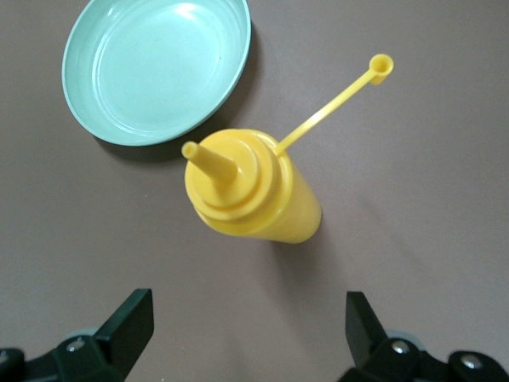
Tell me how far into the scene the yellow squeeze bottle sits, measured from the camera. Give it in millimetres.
About 125 millimetres.
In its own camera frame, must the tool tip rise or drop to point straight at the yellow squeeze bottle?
Up.
